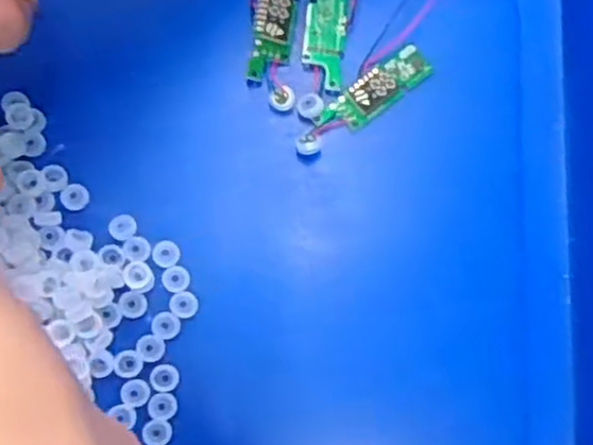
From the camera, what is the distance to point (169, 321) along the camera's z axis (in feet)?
0.72

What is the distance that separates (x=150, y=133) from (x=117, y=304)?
7.9cm

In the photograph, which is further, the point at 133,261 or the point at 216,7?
the point at 216,7

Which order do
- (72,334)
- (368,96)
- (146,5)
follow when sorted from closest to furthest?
(72,334), (368,96), (146,5)

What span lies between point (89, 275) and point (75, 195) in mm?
27

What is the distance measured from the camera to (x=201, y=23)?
10.58 inches

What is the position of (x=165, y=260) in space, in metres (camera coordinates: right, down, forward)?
(-0.039, 0.011, 0.223)

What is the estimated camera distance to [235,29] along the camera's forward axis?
271mm

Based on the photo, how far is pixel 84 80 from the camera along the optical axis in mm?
266

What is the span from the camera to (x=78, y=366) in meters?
0.21

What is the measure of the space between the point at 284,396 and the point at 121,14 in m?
0.14

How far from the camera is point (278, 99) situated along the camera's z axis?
0.771 feet

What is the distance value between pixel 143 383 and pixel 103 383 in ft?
0.04

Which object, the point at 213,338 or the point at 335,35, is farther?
the point at 213,338

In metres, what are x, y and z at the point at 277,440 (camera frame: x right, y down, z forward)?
(-0.006, 0.075, 0.255)

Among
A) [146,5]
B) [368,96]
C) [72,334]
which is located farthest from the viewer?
[146,5]

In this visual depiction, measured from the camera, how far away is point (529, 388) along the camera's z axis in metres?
0.25

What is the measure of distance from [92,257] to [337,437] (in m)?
0.10

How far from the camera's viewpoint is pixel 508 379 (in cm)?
25.0

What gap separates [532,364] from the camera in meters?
0.25

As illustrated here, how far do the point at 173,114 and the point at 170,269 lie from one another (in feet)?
0.25

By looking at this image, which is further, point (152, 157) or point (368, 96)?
point (152, 157)

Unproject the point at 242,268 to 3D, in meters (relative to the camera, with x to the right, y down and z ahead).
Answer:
(-0.020, 0.017, 0.279)
